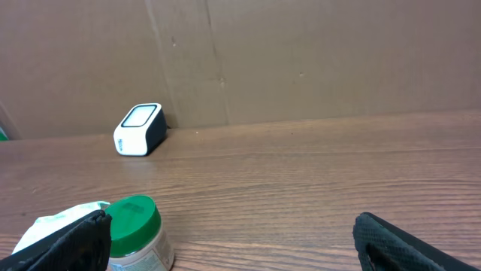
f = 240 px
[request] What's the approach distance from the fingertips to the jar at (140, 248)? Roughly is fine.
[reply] Around 10 centimetres forward.
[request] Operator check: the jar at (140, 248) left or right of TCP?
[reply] left
